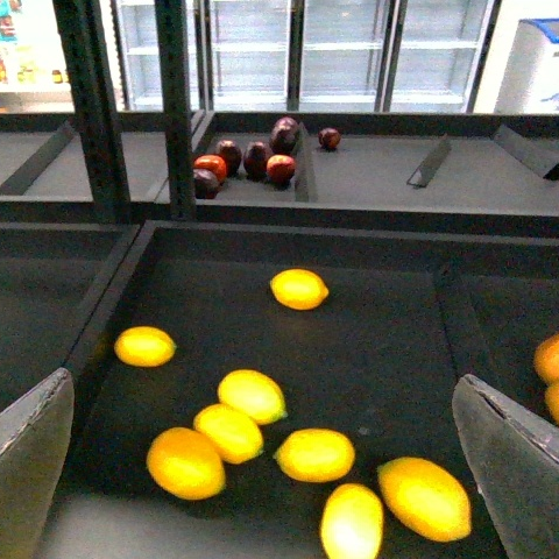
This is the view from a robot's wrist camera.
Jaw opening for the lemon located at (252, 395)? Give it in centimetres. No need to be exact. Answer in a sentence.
The width across the lemon located at (252, 395) works out to 6 centimetres.
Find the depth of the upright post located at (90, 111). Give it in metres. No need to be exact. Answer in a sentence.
The upright post located at (90, 111) lies at roughly 0.80 metres from the camera.
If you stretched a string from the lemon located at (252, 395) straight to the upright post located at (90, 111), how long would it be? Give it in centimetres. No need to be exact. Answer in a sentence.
The distance of the lemon located at (252, 395) from the upright post located at (90, 111) is about 56 centimetres.
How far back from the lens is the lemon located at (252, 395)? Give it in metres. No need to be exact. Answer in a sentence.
The lemon located at (252, 395) is at a depth of 0.57 metres.
